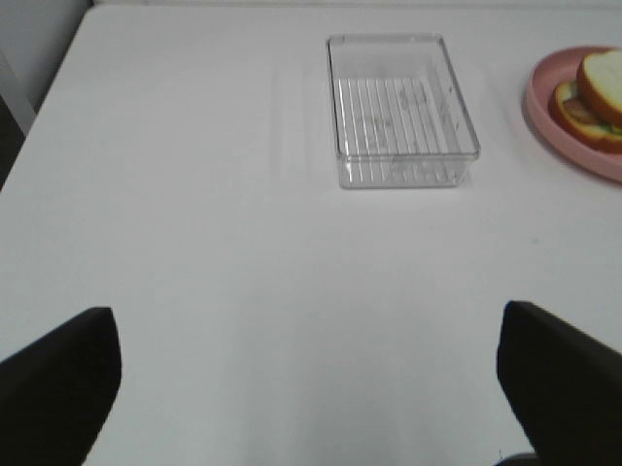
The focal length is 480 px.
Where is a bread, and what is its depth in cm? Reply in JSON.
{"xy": [569, 112], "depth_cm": 51.0}
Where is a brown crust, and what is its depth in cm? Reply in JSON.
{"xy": [601, 107], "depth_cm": 49.4}
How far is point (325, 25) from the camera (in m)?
0.652
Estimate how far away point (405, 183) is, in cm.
47.1
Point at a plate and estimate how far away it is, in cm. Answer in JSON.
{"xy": [556, 68], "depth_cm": 57.0}
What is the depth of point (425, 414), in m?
0.344
